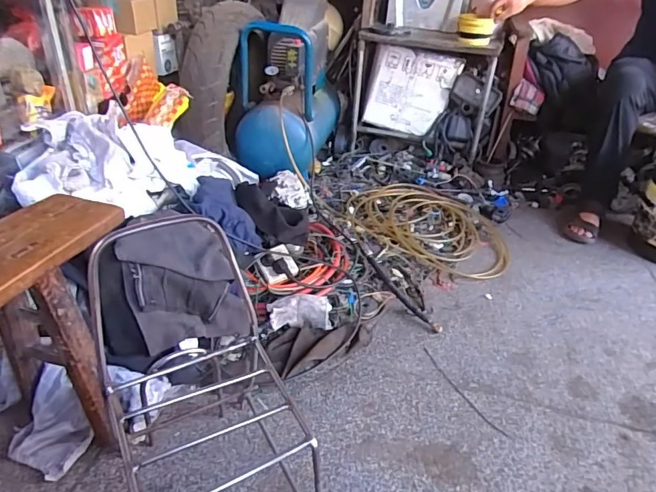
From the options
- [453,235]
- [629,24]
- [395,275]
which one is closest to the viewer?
[395,275]

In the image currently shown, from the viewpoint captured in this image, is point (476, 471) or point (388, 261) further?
point (388, 261)

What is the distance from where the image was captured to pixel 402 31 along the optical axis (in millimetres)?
1709

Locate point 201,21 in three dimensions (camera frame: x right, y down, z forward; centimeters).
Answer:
(-36.6, -64.9, 135.0)

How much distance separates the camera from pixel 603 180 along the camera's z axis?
178.9 centimetres

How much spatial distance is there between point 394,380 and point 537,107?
1.210 m

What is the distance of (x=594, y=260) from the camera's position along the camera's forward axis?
144.7cm

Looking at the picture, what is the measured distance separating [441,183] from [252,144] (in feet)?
2.269

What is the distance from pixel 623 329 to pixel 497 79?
100.4 cm

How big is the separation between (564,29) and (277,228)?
54.08 inches

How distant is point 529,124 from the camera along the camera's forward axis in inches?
68.89

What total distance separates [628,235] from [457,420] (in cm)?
104.6

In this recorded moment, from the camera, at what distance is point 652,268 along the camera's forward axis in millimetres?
1422

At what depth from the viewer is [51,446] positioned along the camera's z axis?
81.8 cm

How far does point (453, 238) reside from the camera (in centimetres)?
146.0

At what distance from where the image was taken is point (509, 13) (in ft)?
5.071

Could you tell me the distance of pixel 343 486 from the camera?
805mm

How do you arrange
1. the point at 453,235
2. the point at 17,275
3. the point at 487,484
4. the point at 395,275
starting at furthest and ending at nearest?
the point at 453,235, the point at 395,275, the point at 487,484, the point at 17,275

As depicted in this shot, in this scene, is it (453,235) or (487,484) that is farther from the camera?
(453,235)

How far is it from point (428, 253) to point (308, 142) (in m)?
0.536

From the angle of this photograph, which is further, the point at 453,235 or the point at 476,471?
the point at 453,235

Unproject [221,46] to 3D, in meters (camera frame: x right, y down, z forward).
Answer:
(-0.309, -0.580, 1.355)

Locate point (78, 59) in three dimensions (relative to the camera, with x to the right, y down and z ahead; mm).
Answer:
(-580, -435, 1084)
